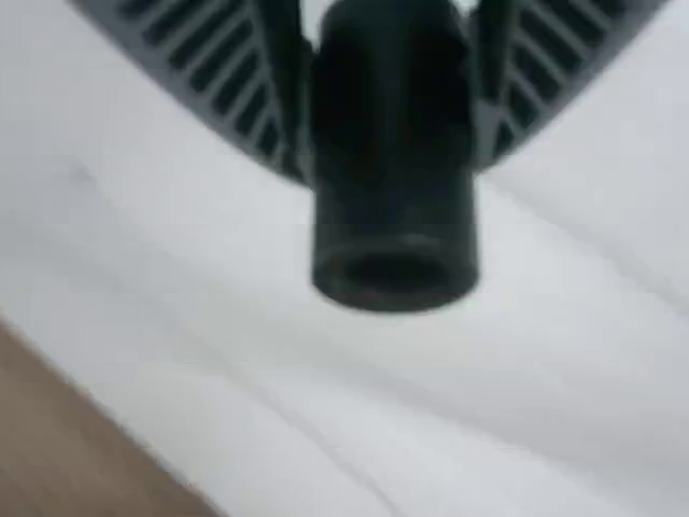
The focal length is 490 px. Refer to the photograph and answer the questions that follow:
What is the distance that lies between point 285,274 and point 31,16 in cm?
16.5

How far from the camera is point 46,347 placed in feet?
0.779

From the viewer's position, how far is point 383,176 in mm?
77

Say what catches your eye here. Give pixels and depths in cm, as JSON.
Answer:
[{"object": "black sleeve", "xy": [395, 227], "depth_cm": 7.4}]

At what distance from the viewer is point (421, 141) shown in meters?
0.079

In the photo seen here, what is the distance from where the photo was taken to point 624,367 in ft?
0.820

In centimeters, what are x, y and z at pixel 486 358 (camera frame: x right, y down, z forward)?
(7.5, 5.4, 24.8)

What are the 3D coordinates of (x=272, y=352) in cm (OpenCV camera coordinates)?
(-3.3, 5.1, 24.4)

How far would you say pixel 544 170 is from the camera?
23.4 cm

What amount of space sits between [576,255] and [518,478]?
0.121 m

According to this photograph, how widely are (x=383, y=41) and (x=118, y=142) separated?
0.601 feet

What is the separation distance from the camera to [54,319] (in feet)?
0.775

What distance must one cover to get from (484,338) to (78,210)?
0.681 ft

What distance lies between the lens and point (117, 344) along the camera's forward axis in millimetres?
239

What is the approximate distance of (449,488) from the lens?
0.845 ft
